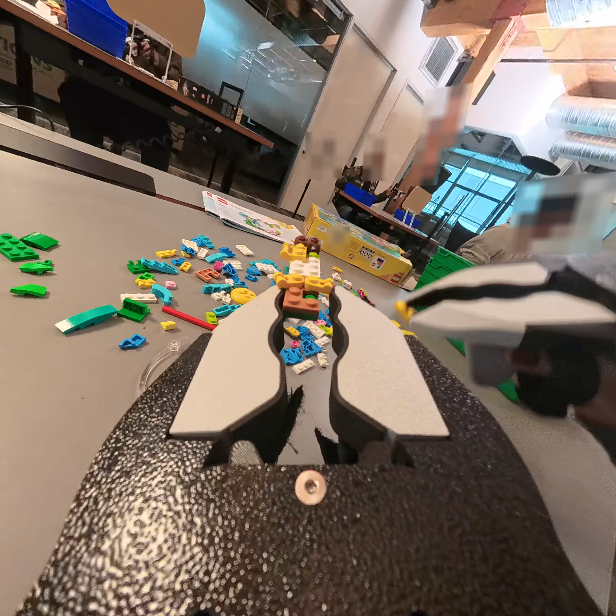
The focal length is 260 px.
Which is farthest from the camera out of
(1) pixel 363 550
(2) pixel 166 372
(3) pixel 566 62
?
(3) pixel 566 62

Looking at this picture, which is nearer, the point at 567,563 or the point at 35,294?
the point at 567,563

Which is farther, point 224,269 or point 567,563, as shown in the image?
point 224,269

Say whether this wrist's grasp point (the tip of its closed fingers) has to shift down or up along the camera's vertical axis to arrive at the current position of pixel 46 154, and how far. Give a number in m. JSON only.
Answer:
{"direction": "up", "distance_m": 0.198}

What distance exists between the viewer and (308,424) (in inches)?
7.47

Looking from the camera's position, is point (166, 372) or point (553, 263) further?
point (553, 263)

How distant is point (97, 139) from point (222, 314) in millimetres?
1932

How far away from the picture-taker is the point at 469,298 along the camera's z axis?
0.563 ft

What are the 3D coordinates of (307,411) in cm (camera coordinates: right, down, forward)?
(0.0, 8.0, 19.9)

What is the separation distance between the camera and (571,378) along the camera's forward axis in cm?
13.7

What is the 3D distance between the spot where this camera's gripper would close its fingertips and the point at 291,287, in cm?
2.5

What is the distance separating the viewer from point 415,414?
0.07m

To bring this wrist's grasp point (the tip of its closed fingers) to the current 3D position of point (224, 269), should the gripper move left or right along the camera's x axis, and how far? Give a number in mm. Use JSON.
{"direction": "left", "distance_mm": 98}

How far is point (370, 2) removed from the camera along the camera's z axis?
122.58 inches

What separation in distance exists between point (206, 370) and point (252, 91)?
4172 mm

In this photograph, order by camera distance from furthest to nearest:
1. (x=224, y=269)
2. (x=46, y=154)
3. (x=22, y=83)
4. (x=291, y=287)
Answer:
(x=22, y=83) → (x=46, y=154) → (x=224, y=269) → (x=291, y=287)

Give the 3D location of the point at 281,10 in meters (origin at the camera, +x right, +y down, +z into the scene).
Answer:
(-0.294, -3.306, 2.874)

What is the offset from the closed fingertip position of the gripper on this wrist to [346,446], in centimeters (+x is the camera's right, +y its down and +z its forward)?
(2.8, 11.1, 4.5)

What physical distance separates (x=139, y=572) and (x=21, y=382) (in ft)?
0.49

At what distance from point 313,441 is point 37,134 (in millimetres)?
584

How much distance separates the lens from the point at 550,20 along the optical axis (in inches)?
82.26

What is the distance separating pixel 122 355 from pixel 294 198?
4.53 m

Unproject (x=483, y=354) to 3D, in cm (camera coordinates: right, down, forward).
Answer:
(10.5, 2.7, 15.4)

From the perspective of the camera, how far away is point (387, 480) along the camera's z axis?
5.1 centimetres

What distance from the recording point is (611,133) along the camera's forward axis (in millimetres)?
3315

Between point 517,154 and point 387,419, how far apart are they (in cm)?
595.0

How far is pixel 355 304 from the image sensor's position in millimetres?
111
